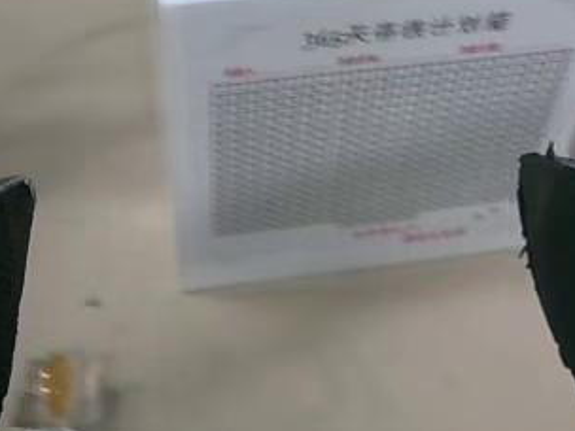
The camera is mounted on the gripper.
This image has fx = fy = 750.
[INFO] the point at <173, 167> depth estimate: 269 millimeters
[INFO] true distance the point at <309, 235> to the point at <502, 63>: 101 millimeters
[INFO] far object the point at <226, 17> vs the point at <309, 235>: The point at <309, 235>
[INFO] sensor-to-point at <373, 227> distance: 315 millimeters
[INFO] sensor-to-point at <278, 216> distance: 298 millimeters
